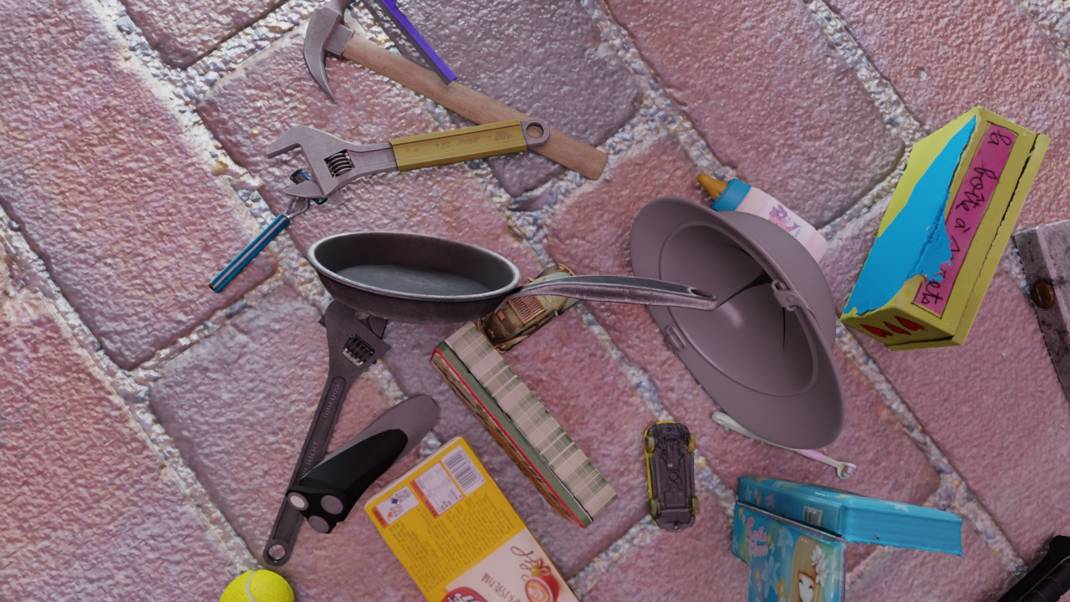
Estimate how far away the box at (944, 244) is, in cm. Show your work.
Edges: (994, 112), (892, 349)
True size ~ 25.4 cm
Size in pixels = sqrt((994 - 892)**2 + (349 - 112)**2) = 258 px
Focal length ~ 770 px
Depth = focal length * true size / size in pixels = 770 * 25.4 / 258 = 75.8 cm
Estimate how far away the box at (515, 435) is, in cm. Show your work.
Edges: (447, 337), (597, 516)
True size ~ 21.3 cm
Size in pixels = sqrt((597 - 447)**2 + (516 - 337)**2) = 234 px
Depth = focal length * true size / size in pixels = 770 * 21.3 / 234 = 70.1 cm
